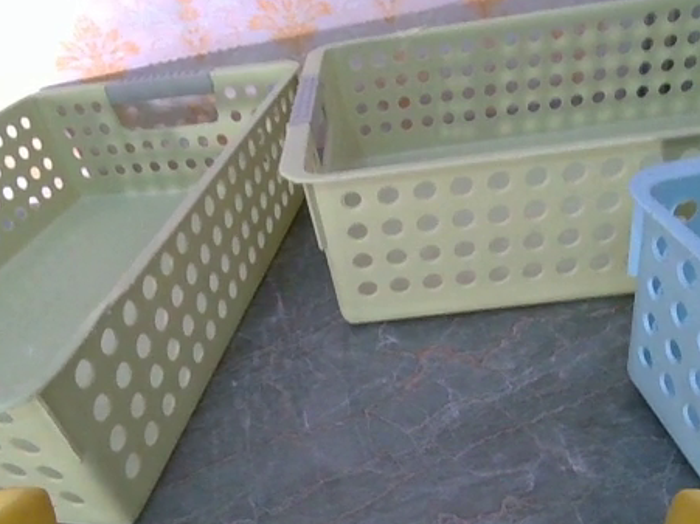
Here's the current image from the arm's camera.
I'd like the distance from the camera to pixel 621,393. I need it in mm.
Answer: 234
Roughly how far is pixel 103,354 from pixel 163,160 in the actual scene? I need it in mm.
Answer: 274
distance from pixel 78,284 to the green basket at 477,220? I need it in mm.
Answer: 244
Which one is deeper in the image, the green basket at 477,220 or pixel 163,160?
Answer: pixel 163,160
